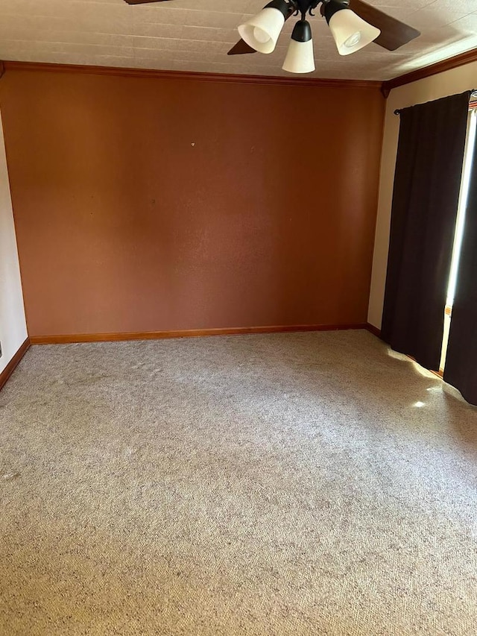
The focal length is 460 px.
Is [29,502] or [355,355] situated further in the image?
[355,355]

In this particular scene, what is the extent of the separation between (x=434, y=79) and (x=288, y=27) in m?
1.37

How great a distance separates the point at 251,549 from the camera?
187 cm

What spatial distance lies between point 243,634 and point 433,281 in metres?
2.65

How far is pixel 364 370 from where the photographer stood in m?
3.59

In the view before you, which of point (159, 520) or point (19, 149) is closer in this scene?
point (159, 520)

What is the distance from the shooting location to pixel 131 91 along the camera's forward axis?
12.2 ft

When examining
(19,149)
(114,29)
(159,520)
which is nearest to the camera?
(159,520)

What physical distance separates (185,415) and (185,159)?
221 centimetres

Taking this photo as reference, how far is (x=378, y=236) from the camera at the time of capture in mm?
4293

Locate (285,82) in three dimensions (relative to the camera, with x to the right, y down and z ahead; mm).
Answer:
(388, -1960, 3865)

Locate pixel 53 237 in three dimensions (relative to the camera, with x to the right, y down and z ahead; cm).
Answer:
(-155, -67, 389)

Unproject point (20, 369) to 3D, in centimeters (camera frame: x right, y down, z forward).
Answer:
(-167, 39, 355)

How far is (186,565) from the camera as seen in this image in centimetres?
179

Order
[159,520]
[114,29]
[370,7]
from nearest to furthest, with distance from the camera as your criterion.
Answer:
1. [370,7]
2. [159,520]
3. [114,29]

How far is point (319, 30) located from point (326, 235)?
6.35 feet

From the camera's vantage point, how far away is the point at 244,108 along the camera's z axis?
3906 mm

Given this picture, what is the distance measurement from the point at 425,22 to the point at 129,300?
9.67 feet

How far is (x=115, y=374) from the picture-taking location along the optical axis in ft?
11.4

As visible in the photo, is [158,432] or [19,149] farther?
[19,149]

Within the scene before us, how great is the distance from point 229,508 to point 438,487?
1026 mm

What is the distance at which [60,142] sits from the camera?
3.72 m

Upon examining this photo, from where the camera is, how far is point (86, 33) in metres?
2.74
